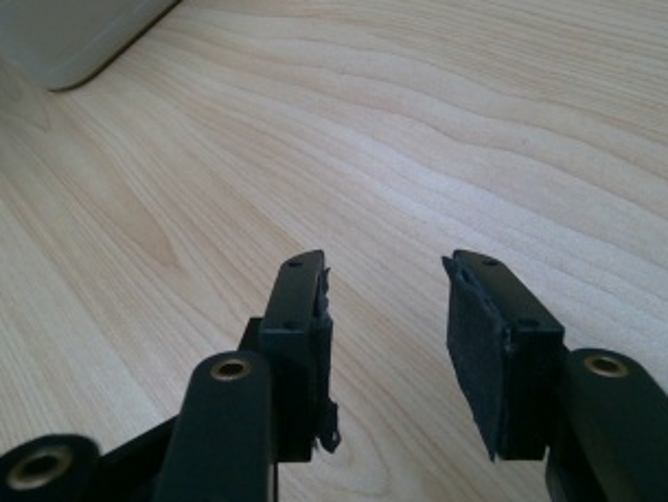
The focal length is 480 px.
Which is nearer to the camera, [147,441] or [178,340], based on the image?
[147,441]

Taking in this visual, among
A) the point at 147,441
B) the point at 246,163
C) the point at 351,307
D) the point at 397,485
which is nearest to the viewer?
the point at 147,441

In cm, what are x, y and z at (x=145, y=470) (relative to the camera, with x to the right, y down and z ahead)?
(-2.6, 3.0, 6.6)

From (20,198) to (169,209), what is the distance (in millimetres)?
95

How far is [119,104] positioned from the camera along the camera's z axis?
0.258 m

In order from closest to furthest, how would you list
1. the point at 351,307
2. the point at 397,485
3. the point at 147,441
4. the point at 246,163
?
1. the point at 147,441
2. the point at 397,485
3. the point at 351,307
4. the point at 246,163

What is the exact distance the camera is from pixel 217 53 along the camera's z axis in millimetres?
252

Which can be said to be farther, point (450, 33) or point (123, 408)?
point (450, 33)

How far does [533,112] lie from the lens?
17.8 centimetres

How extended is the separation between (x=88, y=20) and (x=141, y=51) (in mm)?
29

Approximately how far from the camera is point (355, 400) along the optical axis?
147mm

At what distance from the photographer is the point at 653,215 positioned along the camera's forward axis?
14.7 cm

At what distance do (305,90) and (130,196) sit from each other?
0.308 feet

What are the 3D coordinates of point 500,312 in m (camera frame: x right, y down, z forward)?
(0.027, 0.010, 0.076)

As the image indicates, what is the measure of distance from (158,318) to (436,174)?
119 mm

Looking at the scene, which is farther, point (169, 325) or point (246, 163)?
point (246, 163)

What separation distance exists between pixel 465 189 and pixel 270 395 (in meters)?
0.126

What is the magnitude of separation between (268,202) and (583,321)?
122 mm

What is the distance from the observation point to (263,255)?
18.3 centimetres

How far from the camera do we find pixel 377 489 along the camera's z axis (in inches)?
5.25

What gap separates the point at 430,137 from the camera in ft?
0.612

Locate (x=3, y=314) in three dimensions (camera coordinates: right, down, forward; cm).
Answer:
(-14.4, 2.8, 20.9)

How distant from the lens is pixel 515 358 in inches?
2.83
